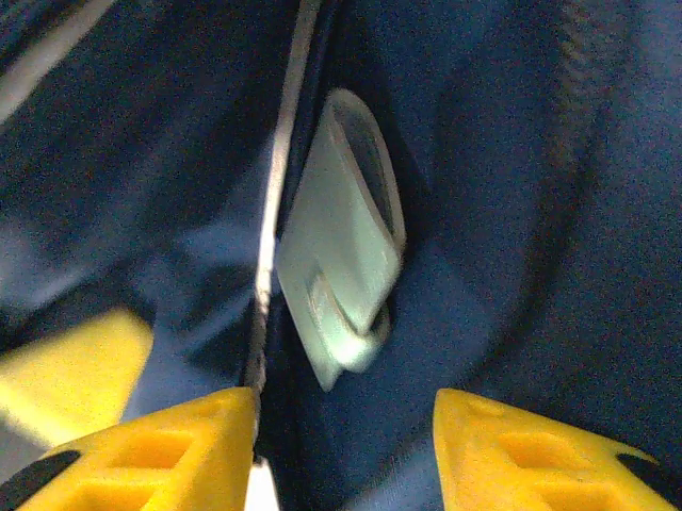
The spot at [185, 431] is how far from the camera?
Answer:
Depth: 7.1 cm.
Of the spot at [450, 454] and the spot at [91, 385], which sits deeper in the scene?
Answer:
That would be the spot at [91, 385].
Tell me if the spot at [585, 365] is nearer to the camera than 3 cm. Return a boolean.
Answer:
False
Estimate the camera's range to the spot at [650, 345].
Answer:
6.9 cm.
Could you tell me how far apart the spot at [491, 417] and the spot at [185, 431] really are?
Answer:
My estimate is 5.4 cm.
